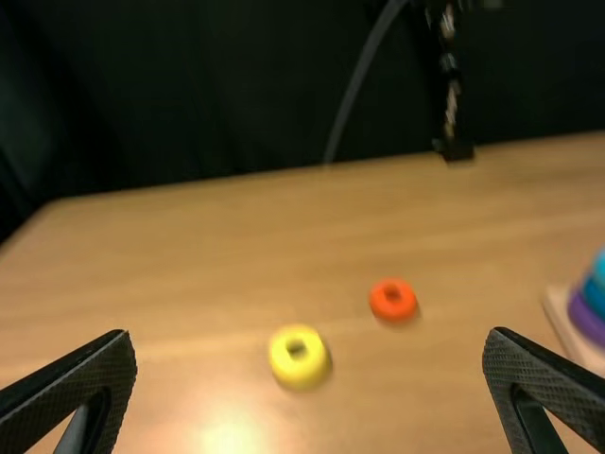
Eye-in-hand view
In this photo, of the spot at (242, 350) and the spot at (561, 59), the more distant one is the spot at (561, 59).
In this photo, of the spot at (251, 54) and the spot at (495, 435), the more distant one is the spot at (251, 54).
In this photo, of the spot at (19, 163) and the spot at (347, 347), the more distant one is the spot at (19, 163).
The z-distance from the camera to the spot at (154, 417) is 28.2 centimetres.
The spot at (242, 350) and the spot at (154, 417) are 8.4 centimetres apart.
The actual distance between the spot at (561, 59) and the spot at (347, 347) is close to 72.1 centimetres.
